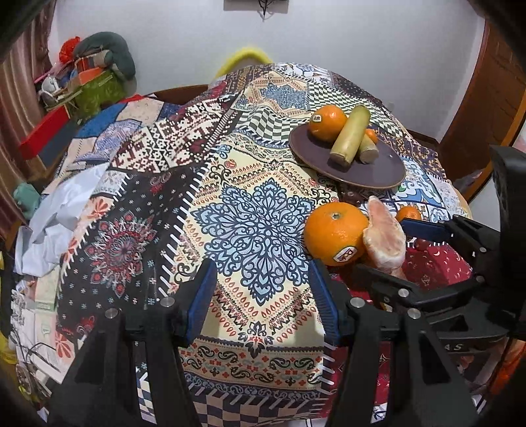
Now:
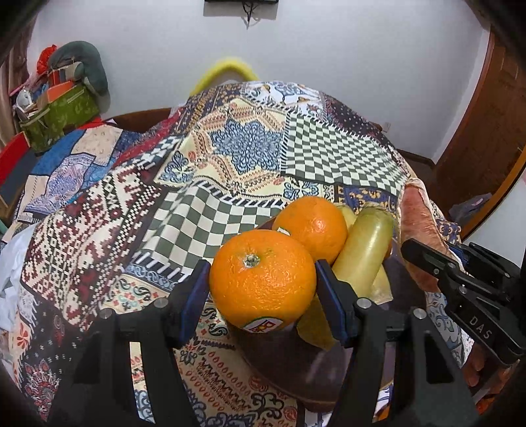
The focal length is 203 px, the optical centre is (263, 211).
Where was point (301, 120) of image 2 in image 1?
[317, 86]
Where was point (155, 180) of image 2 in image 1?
[231, 108]
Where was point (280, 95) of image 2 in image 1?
[301, 71]
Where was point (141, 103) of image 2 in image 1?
[167, 87]
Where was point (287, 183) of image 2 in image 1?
[312, 114]
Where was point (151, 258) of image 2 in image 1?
[247, 128]
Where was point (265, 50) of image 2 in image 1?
[279, 40]
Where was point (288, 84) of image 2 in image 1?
[305, 64]
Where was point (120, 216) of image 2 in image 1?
[217, 118]
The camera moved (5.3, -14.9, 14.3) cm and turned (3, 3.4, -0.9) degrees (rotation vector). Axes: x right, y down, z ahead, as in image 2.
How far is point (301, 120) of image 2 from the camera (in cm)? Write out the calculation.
Same point in image 1: (317, 86)
Lens distortion: too large to triangulate
Depth ≈ 37.3 cm
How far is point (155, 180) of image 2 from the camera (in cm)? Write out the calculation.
Same point in image 1: (231, 108)
Lens distortion: too large to triangulate
Depth ≈ 22.5 cm
